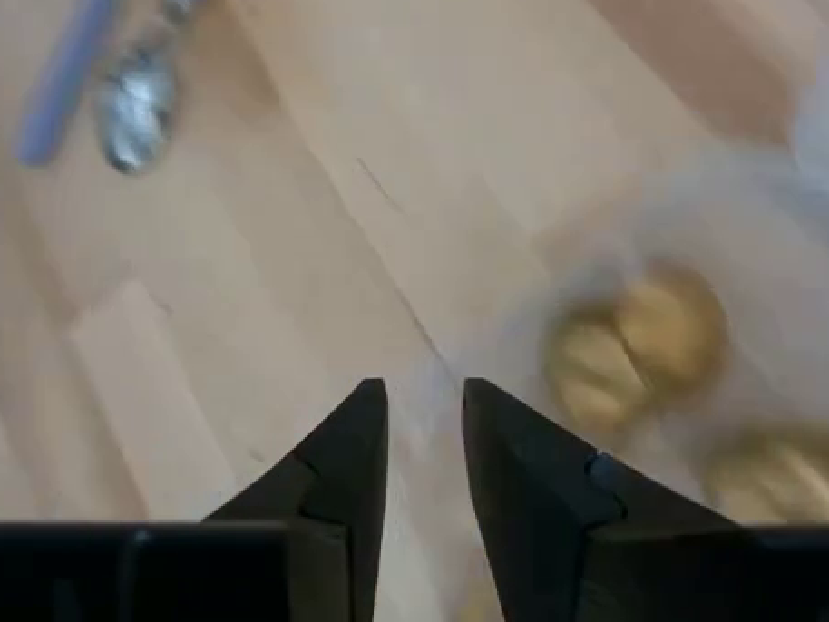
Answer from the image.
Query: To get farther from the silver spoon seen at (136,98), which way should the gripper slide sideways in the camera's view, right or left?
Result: right
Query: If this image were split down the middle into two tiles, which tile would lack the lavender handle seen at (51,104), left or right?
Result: right
